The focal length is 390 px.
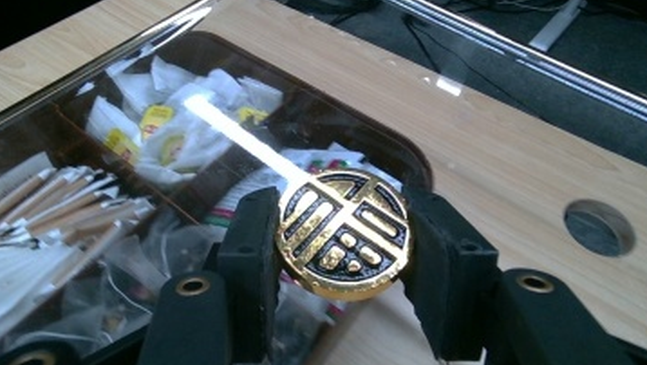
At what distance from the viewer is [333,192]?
9.7 centimetres

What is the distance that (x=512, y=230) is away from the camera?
0.975 feet

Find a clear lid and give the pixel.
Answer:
(483, 154)

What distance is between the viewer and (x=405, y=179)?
0.258 m

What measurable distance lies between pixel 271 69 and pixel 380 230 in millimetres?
234

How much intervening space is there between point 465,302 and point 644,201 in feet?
1.094

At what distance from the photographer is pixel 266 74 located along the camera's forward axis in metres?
0.302

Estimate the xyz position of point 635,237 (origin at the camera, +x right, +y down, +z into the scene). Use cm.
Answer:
(23.0, 4.1, 29.9)

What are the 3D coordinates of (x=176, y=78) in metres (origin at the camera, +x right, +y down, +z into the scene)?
(-0.121, -0.085, 0.317)

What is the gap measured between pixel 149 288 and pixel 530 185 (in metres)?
0.290

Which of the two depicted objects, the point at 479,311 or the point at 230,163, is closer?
the point at 479,311

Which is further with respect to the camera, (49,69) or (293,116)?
(49,69)

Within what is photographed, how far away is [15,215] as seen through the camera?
0.240m

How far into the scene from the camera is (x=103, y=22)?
1.397ft

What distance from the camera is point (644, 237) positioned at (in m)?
0.299

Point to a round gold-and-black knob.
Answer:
(344,235)

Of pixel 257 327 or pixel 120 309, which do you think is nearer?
pixel 257 327

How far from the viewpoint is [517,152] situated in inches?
13.49
